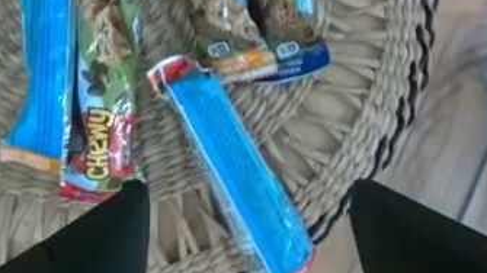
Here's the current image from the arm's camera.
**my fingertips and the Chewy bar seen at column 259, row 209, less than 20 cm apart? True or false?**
true

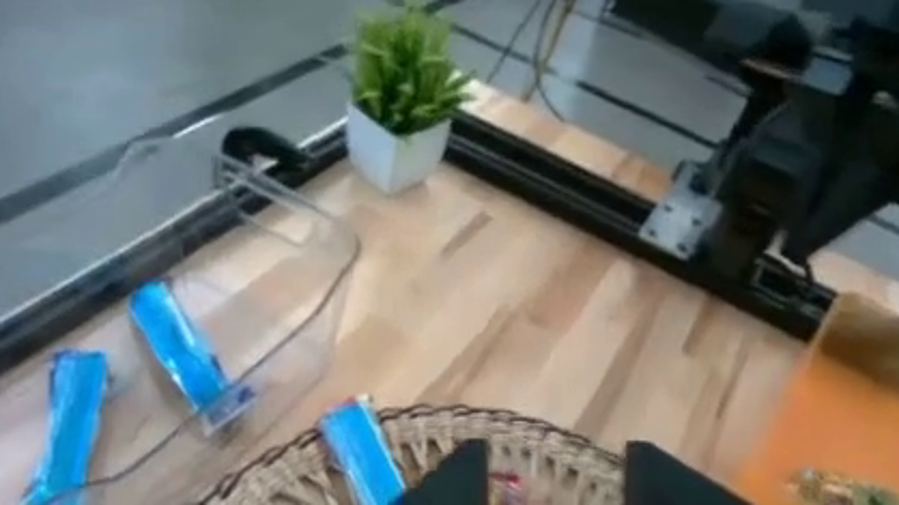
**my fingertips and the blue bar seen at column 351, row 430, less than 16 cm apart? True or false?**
false

